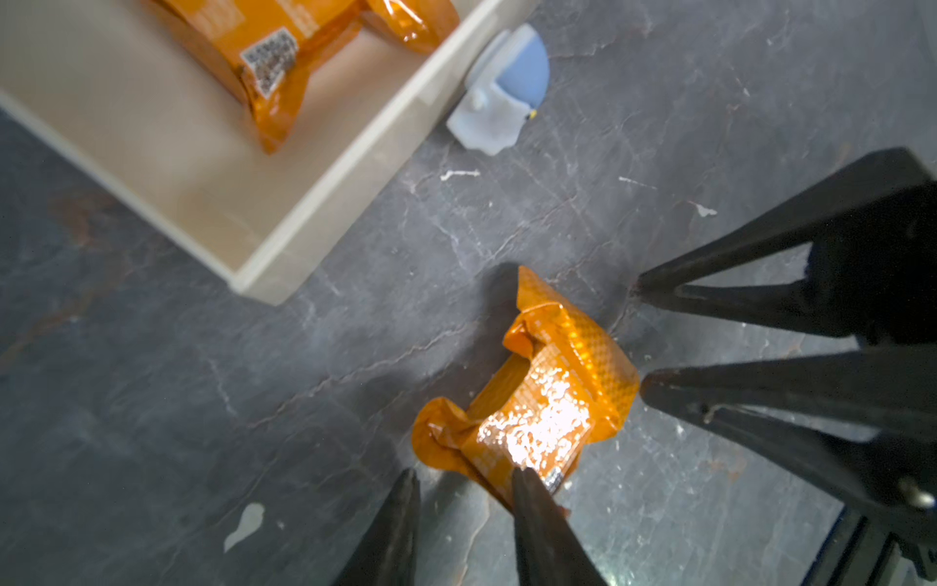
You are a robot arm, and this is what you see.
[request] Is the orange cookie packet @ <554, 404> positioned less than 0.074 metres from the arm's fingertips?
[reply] Yes
